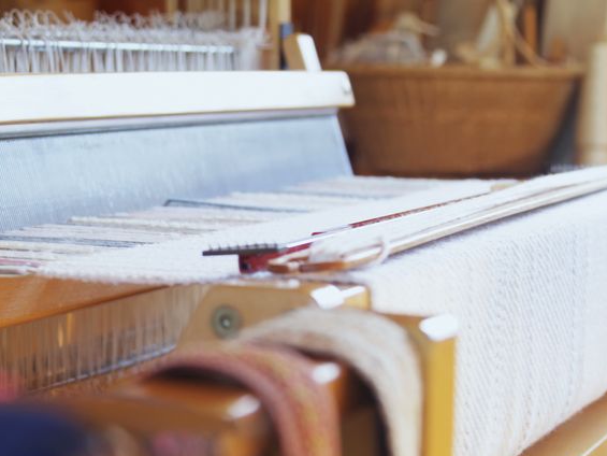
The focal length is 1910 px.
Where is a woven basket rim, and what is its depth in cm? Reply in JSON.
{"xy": [460, 71], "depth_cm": 392.8}
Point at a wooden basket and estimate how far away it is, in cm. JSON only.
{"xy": [457, 118], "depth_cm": 401.5}
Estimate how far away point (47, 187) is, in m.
2.753
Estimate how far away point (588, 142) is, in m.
4.063
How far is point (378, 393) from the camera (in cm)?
186.7
